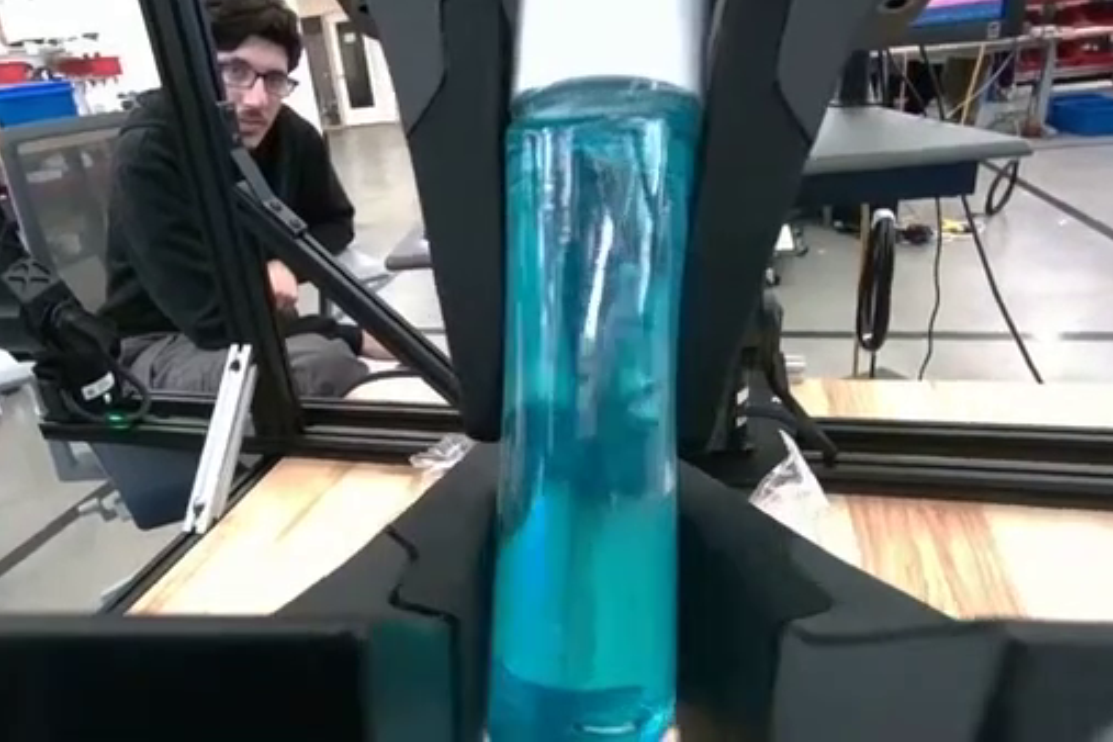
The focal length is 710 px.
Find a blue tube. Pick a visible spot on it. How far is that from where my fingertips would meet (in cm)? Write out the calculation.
Where the fingertips would meet: pixel (569, 470), depth: about 10.9 cm
Blue tube: pixel (600, 141), depth: about 7.4 cm
Forward = object depth - fingertip depth = 7.4 - 10.9 = -3.5 cm
Right of the fingertips: about 0.0 cm
Down from the fingertips: about -4.0 cm
Straight-line distance = sqrt(forward^2 + right^2 + down^2) = sqrt((-3.5)^2 + 0.0^2 + (-4.0)^2) = 5.3 cm
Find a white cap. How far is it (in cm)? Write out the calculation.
Pixel: (615, 9)
Edges: (519, 23), (705, 23)
Apparent size = 705 - 519 = 186 px
Actual size: about 2.1 cm
Depth = focal length * actual size / apparent size = 710 * 2.1 / 186 = 8.0 cm
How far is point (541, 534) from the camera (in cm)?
7.3
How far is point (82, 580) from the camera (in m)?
1.79
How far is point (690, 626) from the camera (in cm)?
7.8
